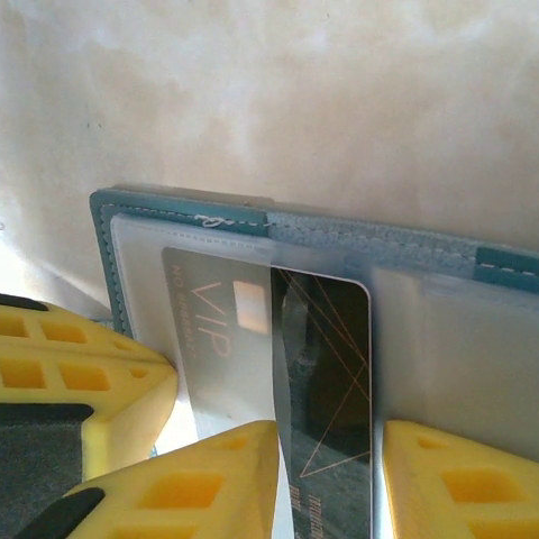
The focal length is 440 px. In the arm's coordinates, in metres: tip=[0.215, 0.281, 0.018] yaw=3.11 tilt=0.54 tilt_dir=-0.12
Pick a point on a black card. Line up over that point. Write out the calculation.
Black card: pixel (325, 371)
Where the gripper would land: (341, 430)
Error right in the image ~ -0.004 m
Error up in the image ~ 0.014 m
Image right, in the arm's axes = (cos(yaw), sin(yaw)) = (cos(3.11), sin(3.11)) = (-1.000, 0.032)
Image up, in the arm's axes = (-sin(yaw), cos(yaw)) = (-0.032, -1.000)
Move = error right * image right + error up * image up = -0.004 * (-1.000, 0.032) + 0.014 * (-0.032, -1.000) = (0.004, -0.014) m
Goal = tip + move = (0.215, 0.281) + (0.004, -0.014) = (0.219, 0.267) m
Length of the move = sqrt(0.004**2 + (-0.014)**2) = 0.015 m
Lined up to begin with (within 0.02 m)? 0.015 < 0.02, so yes
